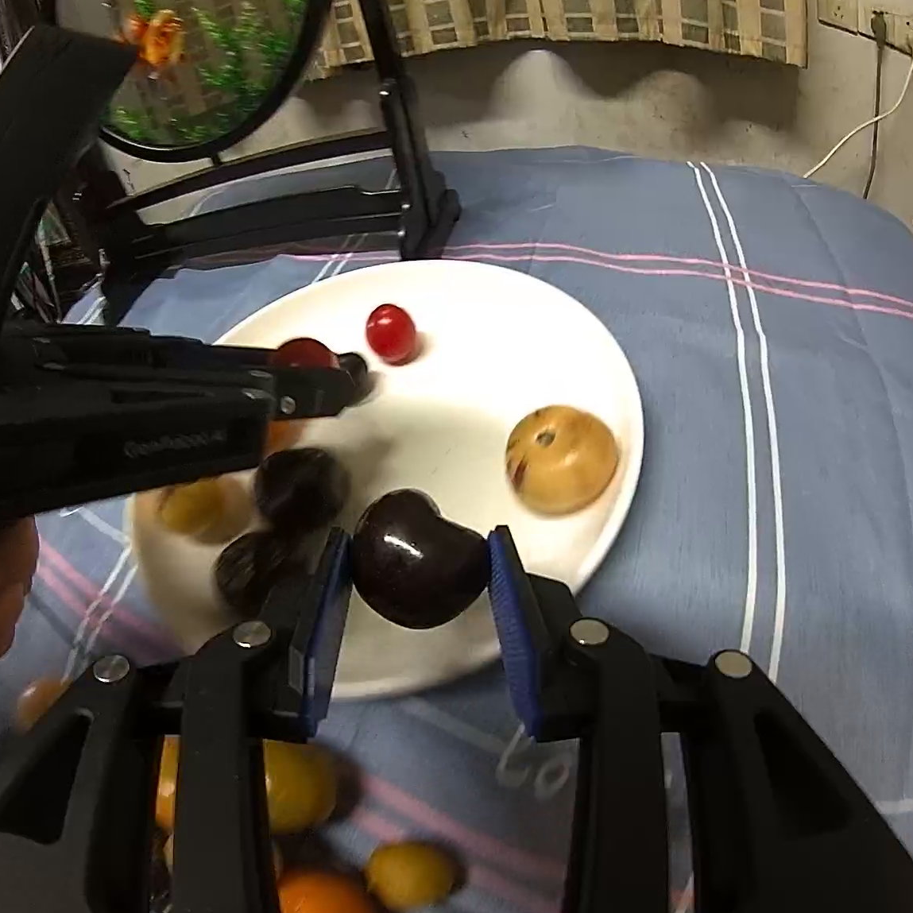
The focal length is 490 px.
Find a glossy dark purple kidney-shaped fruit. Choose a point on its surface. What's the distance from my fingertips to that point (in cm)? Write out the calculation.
Where the fingertips would meet: pixel (427, 551), depth ≈ 12.9 cm
Glossy dark purple kidney-shaped fruit: pixel (418, 559), depth ≈ 10.8 cm
Ahead = object depth - fingertip depth = 10.8 - 12.9 = -2.1 cm
Right of the fingertips ≈ -0.2 cm
Down from the fingertips ≈ -0.4 cm
Total distance = √(ahead² + right² + down²) = √((-2.1)² + (-0.2)² + (-0.4)²) = 2.1 cm
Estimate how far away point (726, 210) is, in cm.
30.1
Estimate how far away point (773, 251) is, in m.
0.260
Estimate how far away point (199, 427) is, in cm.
9.5
